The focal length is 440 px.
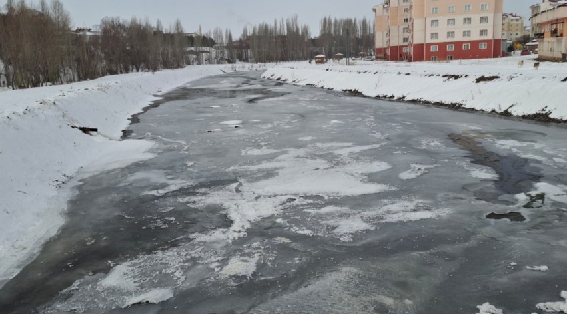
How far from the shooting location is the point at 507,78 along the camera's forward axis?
19.6 m

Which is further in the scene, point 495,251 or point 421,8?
point 421,8

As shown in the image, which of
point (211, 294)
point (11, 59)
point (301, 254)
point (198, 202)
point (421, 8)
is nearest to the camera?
point (211, 294)

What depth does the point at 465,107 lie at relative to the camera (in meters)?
19.2

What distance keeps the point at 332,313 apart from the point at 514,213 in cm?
376

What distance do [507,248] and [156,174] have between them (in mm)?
6900

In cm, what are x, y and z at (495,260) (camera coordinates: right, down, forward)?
(234, 114, 485)

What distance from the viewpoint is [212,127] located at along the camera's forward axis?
15.8m

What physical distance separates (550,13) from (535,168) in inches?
1853

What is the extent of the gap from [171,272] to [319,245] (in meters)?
1.80

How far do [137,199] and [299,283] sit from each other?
429 centimetres

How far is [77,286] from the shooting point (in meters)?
4.73

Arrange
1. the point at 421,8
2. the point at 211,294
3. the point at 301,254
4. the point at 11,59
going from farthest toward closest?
the point at 421,8 → the point at 11,59 → the point at 301,254 → the point at 211,294

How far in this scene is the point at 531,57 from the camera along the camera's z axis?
164 feet

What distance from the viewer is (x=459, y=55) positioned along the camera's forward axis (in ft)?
190

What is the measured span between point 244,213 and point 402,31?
72.7 meters

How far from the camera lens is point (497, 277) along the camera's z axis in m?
4.47

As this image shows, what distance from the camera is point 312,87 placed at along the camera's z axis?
36.2 m

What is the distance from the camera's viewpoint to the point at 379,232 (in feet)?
19.2

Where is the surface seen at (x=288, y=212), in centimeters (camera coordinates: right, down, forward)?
(8, 85, 679)

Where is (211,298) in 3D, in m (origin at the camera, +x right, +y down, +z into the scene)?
(-0.72, 1.39, 4.35)

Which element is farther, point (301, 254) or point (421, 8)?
point (421, 8)
